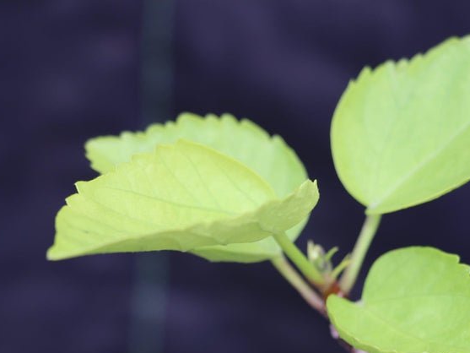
What's the straight distance from the green stem at (x=359, y=252) over to the large green leaf at (x=175, y=205)?
Answer: 5.3 centimeters
Is the large green leaf at (x=175, y=205) nearer to the camera than the green stem at (x=359, y=252), or the other way round?
Answer: The large green leaf
Point (x=381, y=89) is how far from the camera?
Answer: 28.5 centimeters
distance camera point (x=456, y=330)
Answer: 24.4 centimeters
From where this photo was taken, how far away is point (x=177, y=181)?
Answer: 24.4 centimeters
Estimate depth: point (x=351, y=147).
Answer: 28.6 centimeters
